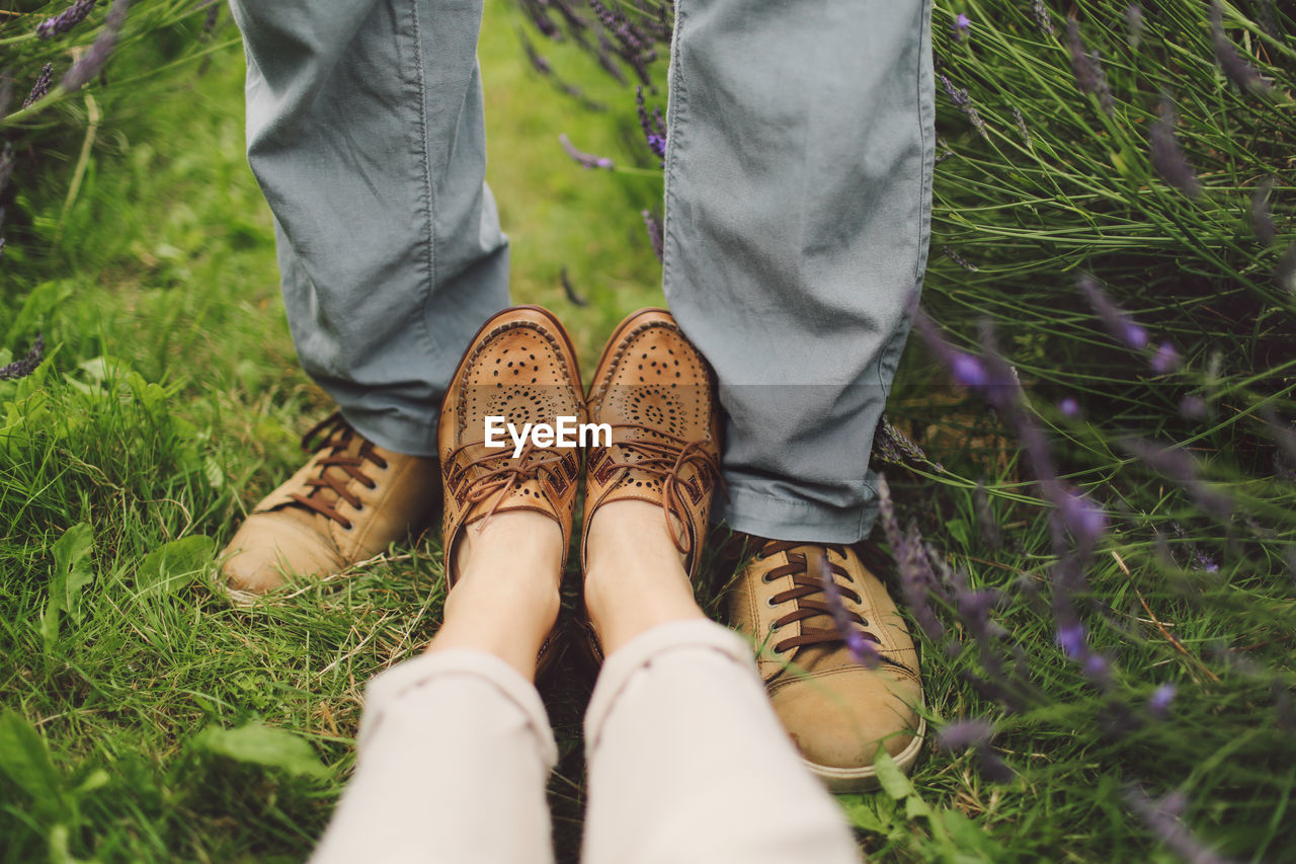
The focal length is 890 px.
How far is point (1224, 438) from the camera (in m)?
0.56
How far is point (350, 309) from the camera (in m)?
0.58
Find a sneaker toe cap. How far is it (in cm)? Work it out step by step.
Pixel: (847, 716)
Endpoints: (779, 716), (917, 715)
Size in pixels = sqrt((917 - 779)**2 + (716 - 715)**2) = 138 px
Actual size ~ 8.0 cm
Depth = focal length * actual size / size in pixels = 890 * 8.0 / 138 = 51.6 cm
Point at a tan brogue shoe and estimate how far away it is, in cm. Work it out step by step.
Pixel: (517, 400)
Endpoints: (522, 306), (538, 675)
Size in pixels = sqrt((538 - 522)**2 + (675 - 306)**2) = 369 px
Actual size ~ 25.5 cm
Depth = focal length * actual size / size in pixels = 890 * 25.5 / 369 = 61.5 cm
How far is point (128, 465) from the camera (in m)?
0.61
